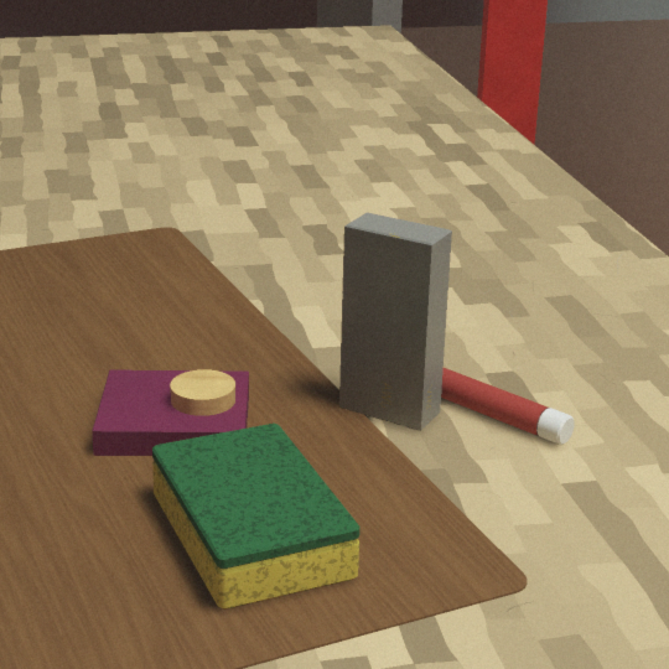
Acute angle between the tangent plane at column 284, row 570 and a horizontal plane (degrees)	90°
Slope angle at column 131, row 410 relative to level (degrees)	0°
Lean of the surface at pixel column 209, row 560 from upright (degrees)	0°
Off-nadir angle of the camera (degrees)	65°
